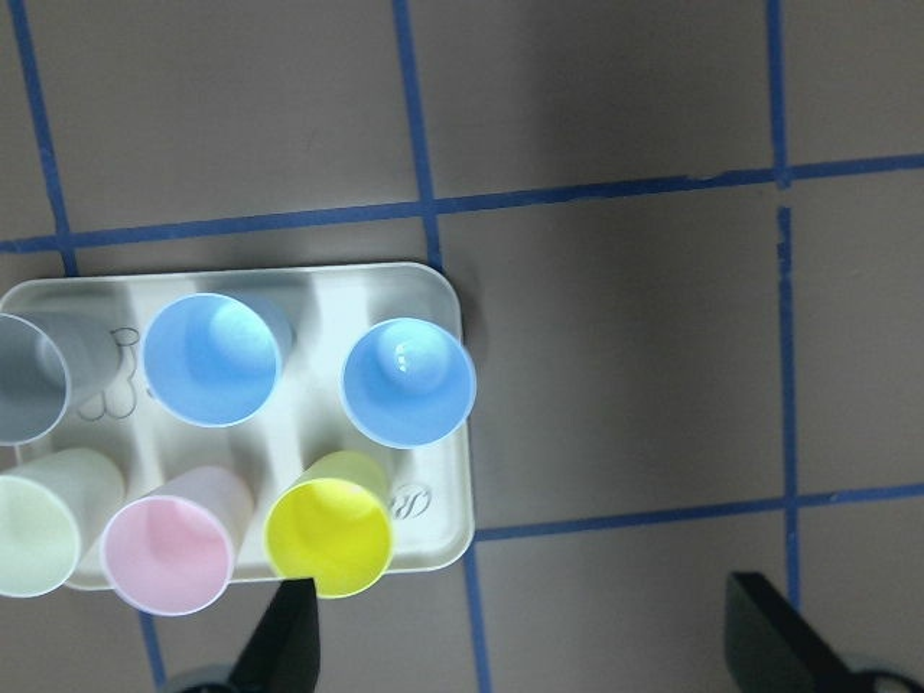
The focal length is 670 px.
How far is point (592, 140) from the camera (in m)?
0.44
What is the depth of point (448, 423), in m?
0.39
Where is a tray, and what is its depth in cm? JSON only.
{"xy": [332, 303], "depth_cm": 44.9}
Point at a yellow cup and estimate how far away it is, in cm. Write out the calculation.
Pixel: (328, 534)
Opposite edges: (265, 530), (390, 520)
Size in pixels = √((390 - 265)² + (530 - 520)²) = 125 px
True size ≈ 7.6 cm
Depth = focal length × true size / size in pixels = 670 × 7.6 / 125 = 40.7 cm
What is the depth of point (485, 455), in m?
0.47
